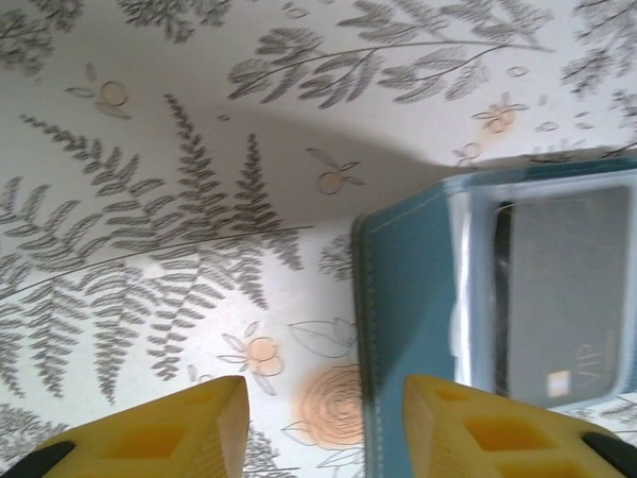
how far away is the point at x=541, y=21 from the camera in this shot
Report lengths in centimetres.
~14.0 centimetres
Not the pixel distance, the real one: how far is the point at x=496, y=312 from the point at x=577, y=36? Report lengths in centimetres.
~10.1 centimetres
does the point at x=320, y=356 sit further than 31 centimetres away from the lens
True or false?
false
